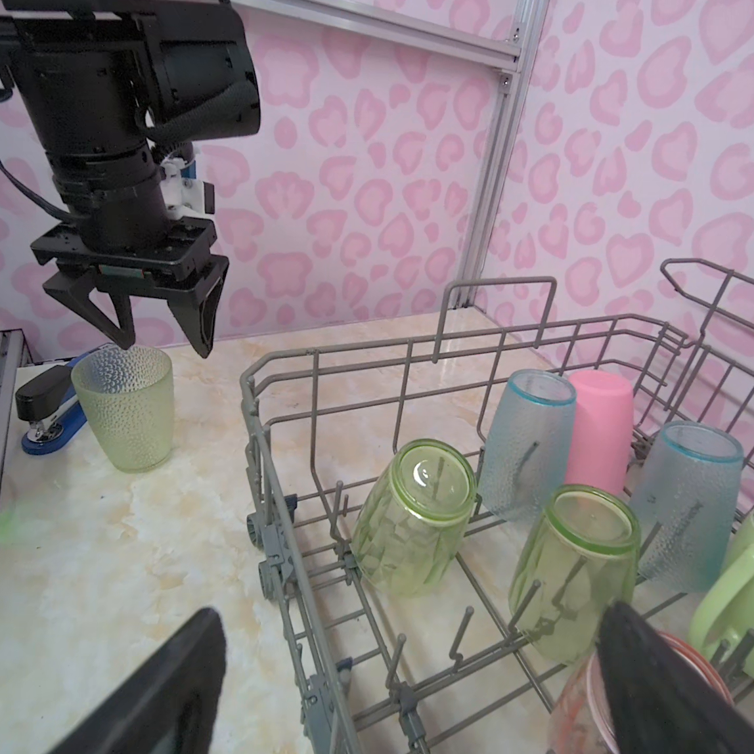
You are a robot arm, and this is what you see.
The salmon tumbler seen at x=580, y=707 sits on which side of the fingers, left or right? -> Right!
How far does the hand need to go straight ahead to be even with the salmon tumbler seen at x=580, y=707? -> About 65 mm.
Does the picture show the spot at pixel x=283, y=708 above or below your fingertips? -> Below.
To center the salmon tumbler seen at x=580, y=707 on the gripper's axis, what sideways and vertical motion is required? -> Right 88 mm, down 148 mm.
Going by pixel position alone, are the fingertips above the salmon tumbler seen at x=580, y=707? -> Yes.
